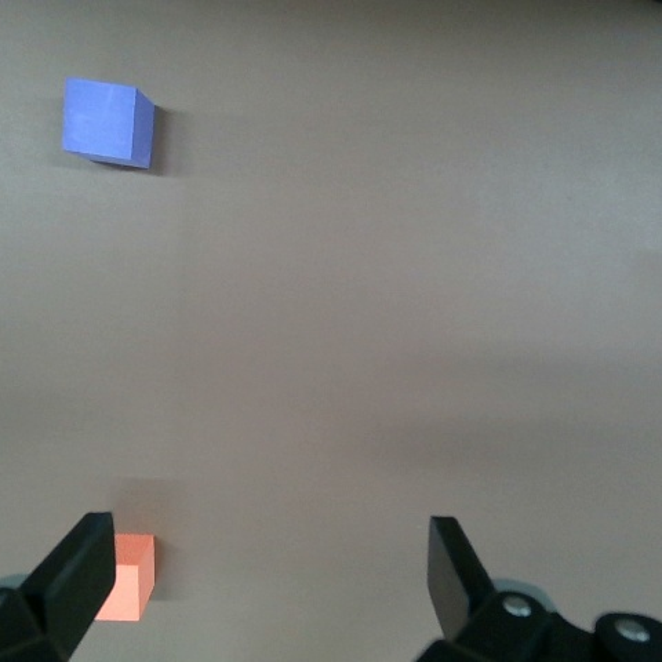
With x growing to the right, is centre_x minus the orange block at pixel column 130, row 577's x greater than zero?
Yes.
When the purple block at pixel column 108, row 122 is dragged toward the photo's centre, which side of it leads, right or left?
Right.
